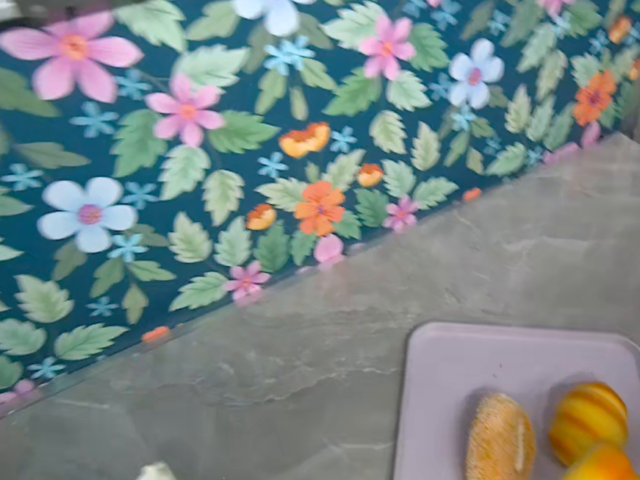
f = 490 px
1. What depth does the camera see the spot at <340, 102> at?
60.2 cm
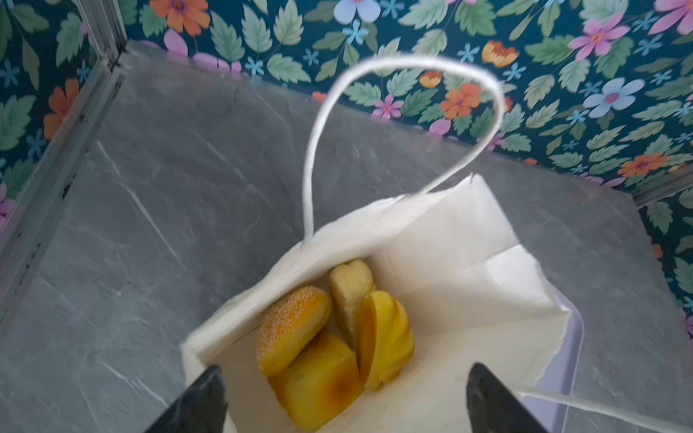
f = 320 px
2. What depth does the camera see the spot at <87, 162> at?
40.3 cm
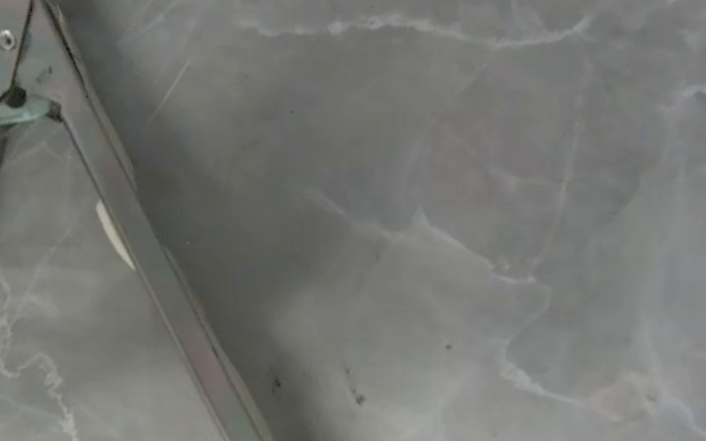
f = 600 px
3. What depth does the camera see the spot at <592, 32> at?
16.8 cm
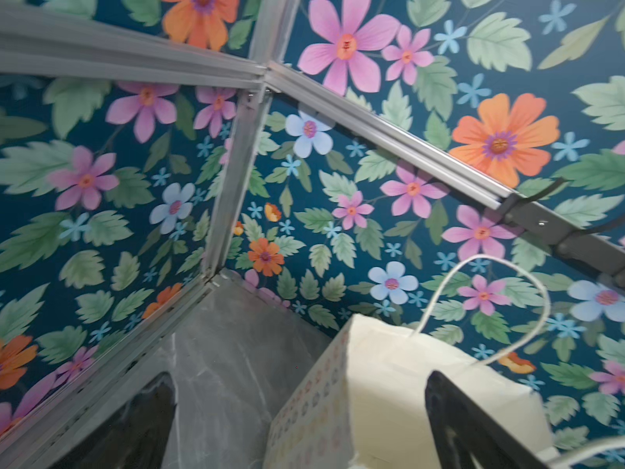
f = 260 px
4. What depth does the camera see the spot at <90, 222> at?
28.7 cm
